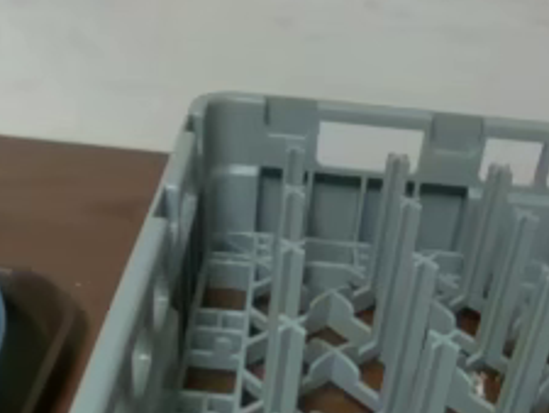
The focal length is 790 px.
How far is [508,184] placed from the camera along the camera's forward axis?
1.459 feet

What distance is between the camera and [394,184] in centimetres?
44.1

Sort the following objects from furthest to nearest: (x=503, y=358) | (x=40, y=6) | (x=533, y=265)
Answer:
(x=40, y=6) > (x=533, y=265) > (x=503, y=358)

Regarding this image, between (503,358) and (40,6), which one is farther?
(40,6)

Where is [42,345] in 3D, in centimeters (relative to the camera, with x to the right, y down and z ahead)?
(-11.5, 6.9, 38.6)

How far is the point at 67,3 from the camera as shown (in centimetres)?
58.5

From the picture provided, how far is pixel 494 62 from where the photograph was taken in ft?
1.917

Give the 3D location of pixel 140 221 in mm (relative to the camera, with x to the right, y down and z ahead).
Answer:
(-88, 10, 521)

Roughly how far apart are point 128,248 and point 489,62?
293 mm

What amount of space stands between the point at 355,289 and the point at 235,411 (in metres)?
0.135

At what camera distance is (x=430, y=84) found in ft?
1.946

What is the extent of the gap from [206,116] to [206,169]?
30 millimetres

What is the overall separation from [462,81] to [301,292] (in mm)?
244

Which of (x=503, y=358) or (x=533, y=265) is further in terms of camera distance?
(x=533, y=265)

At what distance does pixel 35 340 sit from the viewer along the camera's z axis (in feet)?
1.279

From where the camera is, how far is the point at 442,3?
57.0cm

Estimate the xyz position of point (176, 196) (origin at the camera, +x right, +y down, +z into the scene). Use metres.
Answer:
(-0.041, -0.004, 0.335)

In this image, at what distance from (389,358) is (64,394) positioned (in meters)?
0.150

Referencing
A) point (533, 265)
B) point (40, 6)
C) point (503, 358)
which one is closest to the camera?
point (503, 358)

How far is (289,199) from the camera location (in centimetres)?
45.9

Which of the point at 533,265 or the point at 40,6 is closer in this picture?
the point at 533,265

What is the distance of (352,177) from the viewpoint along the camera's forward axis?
470mm

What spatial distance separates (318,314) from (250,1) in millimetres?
263
